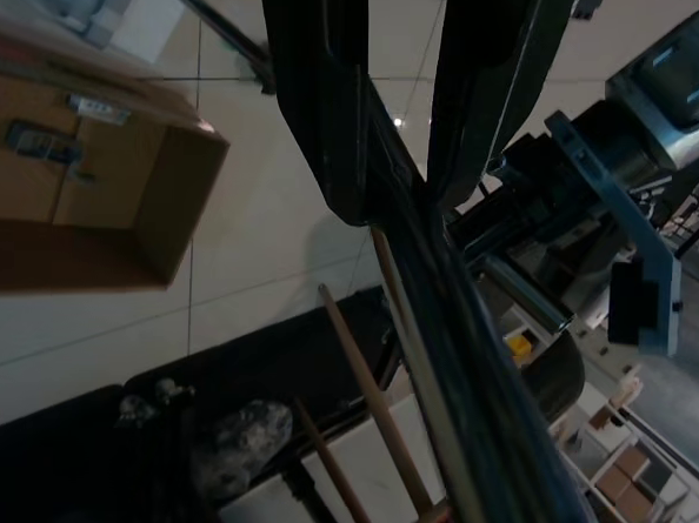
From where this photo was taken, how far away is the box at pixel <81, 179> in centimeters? 70.3
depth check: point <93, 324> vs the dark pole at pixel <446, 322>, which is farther point <93, 324>
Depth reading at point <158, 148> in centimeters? 75.9
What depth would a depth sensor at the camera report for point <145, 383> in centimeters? 107.3
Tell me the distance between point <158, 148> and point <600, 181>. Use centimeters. 72.0
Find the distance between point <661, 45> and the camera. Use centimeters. 19.1
